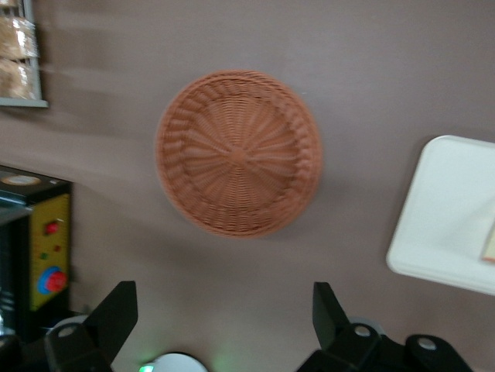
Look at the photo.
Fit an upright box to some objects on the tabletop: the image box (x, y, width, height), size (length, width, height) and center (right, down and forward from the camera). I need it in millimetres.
- brown wicker basket: [155, 71, 167, 166]; [284, 283, 61]; [-18, -53, 546] mm

